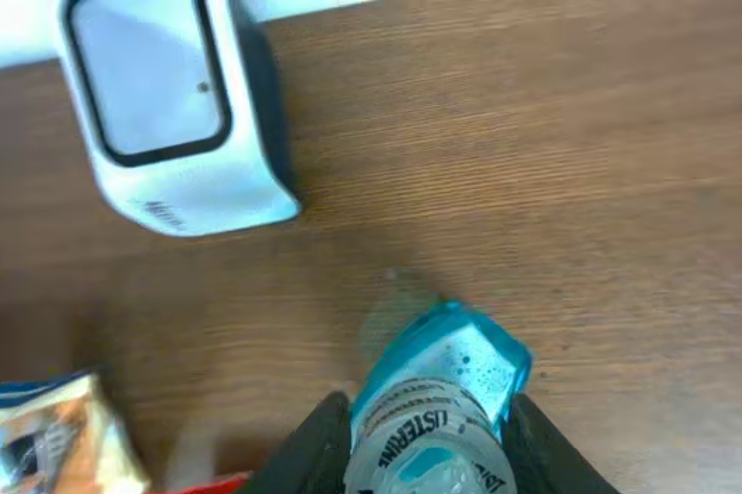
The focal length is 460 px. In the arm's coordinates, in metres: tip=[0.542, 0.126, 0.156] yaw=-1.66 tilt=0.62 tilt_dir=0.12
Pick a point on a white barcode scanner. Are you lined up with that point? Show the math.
White barcode scanner: at (171, 115)
Where the gripper would land if it went straight down: (423, 417)
Gap right in the image ≈ -0.139 m
Gap up in the image ≈ 0.122 m
Image right, in the arm's axes = (cos(yaw), sin(yaw)) = (cos(-1.66), sin(-1.66)) = (-0.089, -0.996)
Image up, in the arm's axes = (-sin(yaw), cos(yaw)) = (0.996, -0.089)
Move = gap right × image right + gap up × image up = -0.139 × (-0.089, -0.996) + 0.122 × (0.996, -0.089) = (0.134, 0.128) m
Goal = tip + move = (0.542, 0.126) + (0.134, 0.128) = (0.676, 0.254) m
Length of the move = √(0.134² + 0.128²) = 0.185 m
Lined up (within 0.02 m)? 0.185 ≥ 0.02, so no
